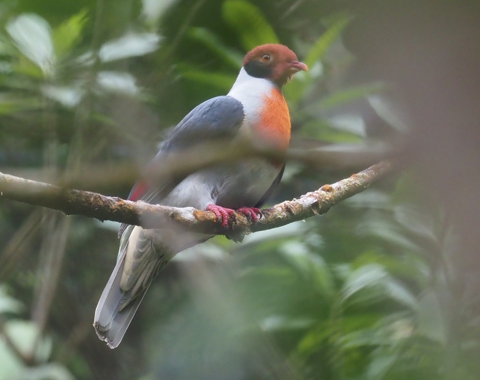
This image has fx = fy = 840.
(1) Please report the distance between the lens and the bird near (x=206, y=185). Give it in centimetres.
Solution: 76.9 cm
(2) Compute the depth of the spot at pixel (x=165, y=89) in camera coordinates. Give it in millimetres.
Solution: 552 mm
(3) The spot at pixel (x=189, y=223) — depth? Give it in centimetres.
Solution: 68.3 cm
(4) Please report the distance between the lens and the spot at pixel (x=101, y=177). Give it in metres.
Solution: 0.477 m
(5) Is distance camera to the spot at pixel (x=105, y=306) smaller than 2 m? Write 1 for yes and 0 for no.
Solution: 1
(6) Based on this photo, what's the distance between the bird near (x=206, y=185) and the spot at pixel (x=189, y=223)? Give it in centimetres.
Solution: 9.2 cm
